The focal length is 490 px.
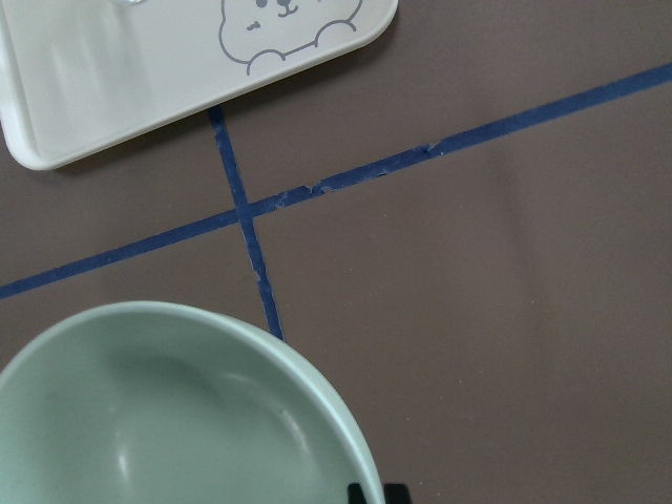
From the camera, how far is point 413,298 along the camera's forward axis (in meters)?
0.31

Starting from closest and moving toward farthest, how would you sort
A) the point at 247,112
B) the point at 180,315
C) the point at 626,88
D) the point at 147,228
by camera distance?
the point at 180,315
the point at 626,88
the point at 247,112
the point at 147,228

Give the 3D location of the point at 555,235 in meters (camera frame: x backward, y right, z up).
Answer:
(-0.286, 0.129, 0.009)

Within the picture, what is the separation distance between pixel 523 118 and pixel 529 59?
0.114 feet

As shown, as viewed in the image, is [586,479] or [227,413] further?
[586,479]

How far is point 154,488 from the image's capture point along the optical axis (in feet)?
0.64

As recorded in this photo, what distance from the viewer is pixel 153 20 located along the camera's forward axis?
0.35 meters

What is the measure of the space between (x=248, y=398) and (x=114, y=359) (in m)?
0.05

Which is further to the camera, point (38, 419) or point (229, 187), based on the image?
point (229, 187)

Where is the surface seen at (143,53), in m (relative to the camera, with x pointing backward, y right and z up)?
(-0.350, -0.140, 0.142)

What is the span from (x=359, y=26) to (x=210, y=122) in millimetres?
120

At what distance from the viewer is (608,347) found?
0.922 ft

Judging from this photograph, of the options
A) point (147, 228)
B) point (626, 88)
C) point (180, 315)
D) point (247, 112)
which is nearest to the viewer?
point (180, 315)

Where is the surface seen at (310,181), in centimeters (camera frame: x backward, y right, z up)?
(-32.3, -1.8, 4.6)

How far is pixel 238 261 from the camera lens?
0.34 m

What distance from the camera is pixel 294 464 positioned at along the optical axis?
18.9 centimetres

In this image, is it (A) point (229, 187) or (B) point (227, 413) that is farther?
(A) point (229, 187)

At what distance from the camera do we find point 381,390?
315mm

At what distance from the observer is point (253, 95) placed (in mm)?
331

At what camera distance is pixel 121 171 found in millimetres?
359

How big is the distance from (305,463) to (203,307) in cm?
18.3

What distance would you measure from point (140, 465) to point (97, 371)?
4.3 centimetres
